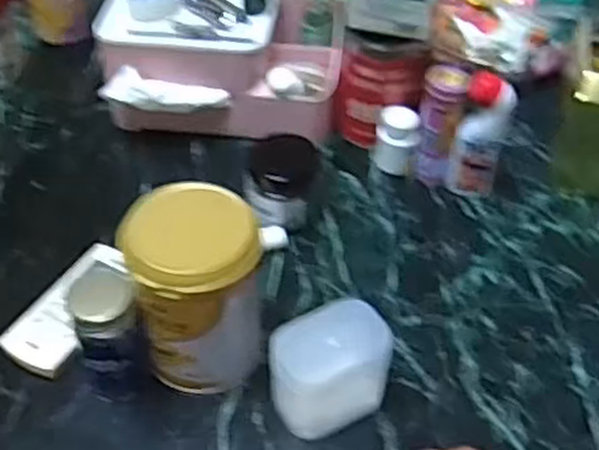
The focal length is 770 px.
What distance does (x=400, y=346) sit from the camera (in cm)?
65.5

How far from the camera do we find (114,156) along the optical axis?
2.687 feet

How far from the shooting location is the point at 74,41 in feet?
3.172

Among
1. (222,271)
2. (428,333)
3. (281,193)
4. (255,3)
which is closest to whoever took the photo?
(222,271)

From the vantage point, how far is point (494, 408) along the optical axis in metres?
0.615

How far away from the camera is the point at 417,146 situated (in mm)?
782

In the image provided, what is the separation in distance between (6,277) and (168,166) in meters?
0.201

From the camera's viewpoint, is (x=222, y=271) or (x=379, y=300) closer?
(x=222, y=271)

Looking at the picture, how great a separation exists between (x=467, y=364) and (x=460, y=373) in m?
0.011

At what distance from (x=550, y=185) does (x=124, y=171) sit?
1.443ft

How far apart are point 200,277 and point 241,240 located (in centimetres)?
4.1

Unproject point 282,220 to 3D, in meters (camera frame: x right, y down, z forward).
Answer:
(-0.016, -0.004, 0.732)

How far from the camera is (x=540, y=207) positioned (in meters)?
0.778

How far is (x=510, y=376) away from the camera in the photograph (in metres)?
0.638

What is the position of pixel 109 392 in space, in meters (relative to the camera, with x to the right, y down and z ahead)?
(-0.153, 0.135, 0.616)

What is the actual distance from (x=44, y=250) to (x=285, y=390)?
0.295 meters

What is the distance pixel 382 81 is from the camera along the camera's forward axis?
767mm

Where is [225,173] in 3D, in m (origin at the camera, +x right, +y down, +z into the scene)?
(-0.077, -0.053, 0.797)

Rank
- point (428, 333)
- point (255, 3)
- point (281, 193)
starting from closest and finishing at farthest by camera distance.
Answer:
1. point (428, 333)
2. point (281, 193)
3. point (255, 3)

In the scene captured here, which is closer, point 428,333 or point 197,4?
point 428,333

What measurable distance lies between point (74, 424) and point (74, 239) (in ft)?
0.659

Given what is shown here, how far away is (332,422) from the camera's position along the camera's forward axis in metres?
0.590

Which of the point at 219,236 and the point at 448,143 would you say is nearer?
the point at 219,236
